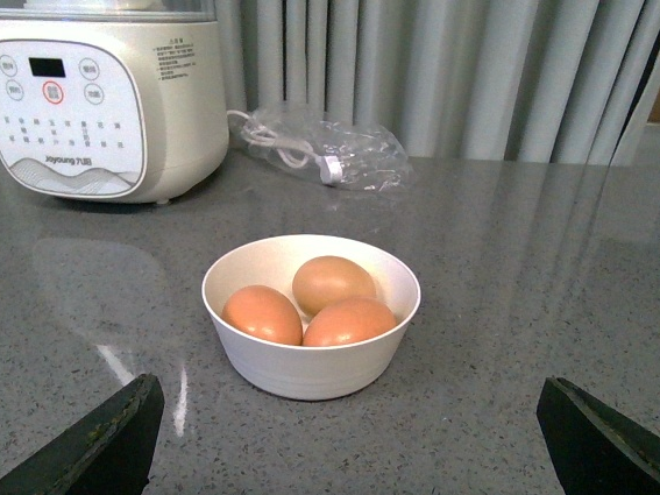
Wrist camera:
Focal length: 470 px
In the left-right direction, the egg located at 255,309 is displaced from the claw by 34 millimeters left.
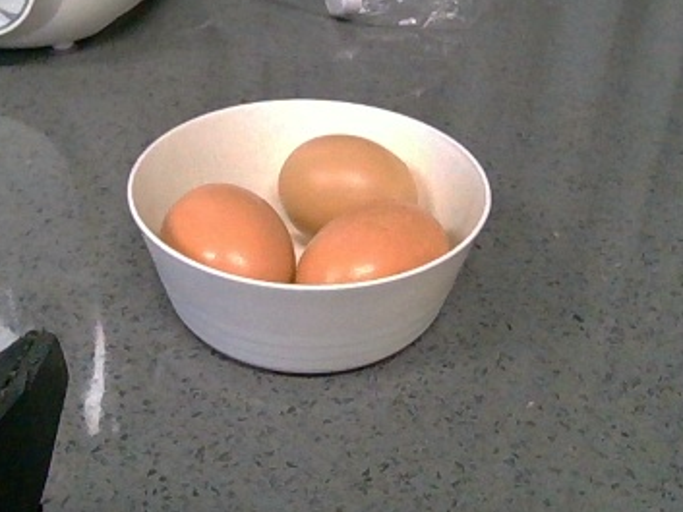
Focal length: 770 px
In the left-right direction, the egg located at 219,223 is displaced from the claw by 34 millimeters left.
